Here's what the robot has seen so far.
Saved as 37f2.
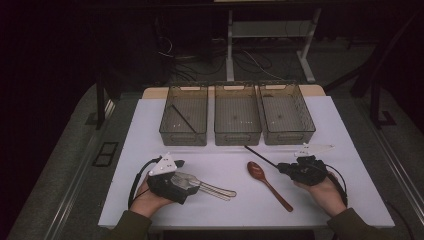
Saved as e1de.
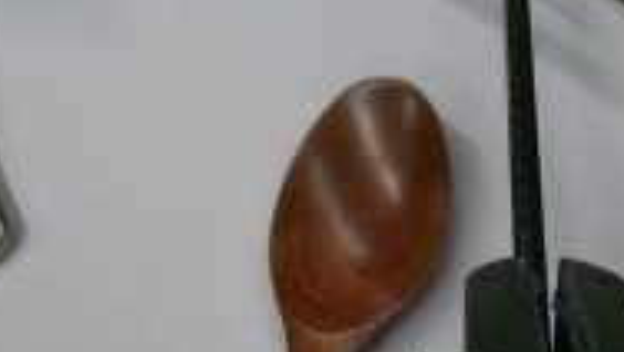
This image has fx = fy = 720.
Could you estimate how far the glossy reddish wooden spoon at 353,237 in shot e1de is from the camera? 16.2 cm
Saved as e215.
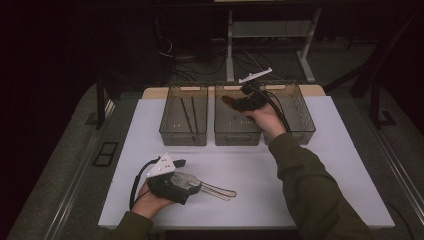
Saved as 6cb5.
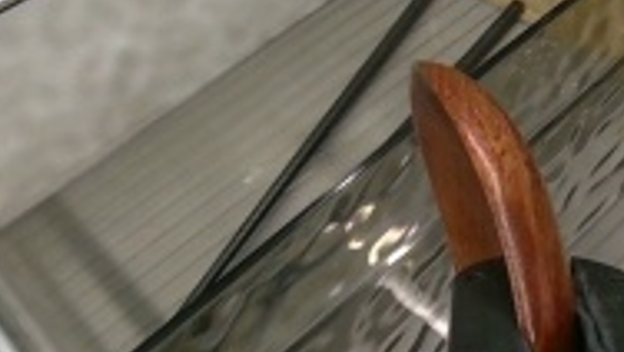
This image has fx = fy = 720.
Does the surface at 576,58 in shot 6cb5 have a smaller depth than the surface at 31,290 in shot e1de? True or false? False
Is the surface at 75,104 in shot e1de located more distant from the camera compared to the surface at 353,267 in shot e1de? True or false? True
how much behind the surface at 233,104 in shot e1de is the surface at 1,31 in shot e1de 4.6 cm
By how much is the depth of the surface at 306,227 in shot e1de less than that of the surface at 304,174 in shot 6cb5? 13.7 cm
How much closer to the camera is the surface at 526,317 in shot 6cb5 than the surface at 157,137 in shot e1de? 13.4 cm
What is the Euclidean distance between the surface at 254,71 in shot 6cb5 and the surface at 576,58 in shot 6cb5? 15.7 cm
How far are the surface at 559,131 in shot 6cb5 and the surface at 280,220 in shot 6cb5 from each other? 12.8 cm
